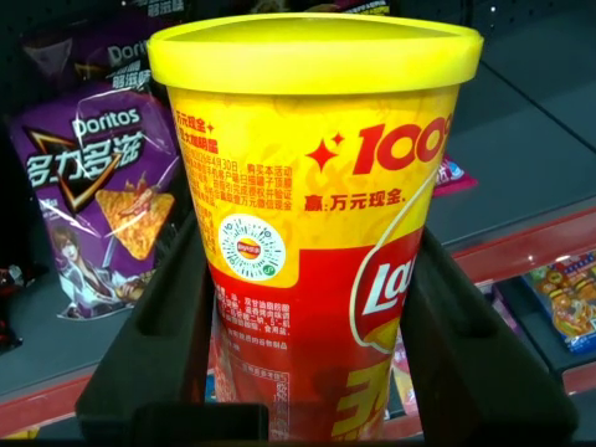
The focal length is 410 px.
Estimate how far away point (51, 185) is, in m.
0.40
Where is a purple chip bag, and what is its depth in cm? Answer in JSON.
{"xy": [92, 138], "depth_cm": 39.4}
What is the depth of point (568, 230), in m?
0.34
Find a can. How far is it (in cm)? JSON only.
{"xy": [313, 94], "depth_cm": 5.9}
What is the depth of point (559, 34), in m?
0.48
